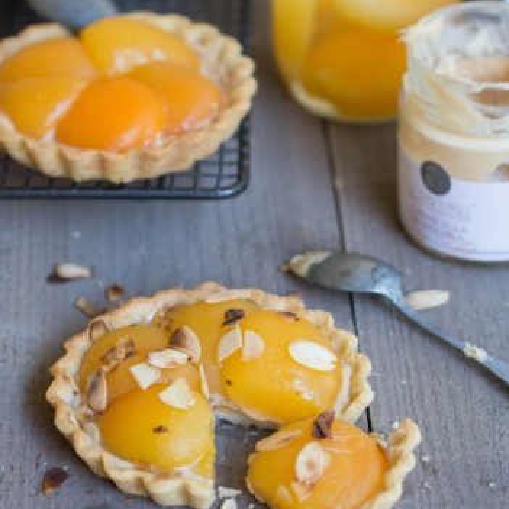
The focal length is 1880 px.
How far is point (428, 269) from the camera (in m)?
0.683
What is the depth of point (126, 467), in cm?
58.5
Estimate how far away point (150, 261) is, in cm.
68.9
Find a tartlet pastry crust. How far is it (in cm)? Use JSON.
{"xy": [163, 316], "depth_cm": 63.7}
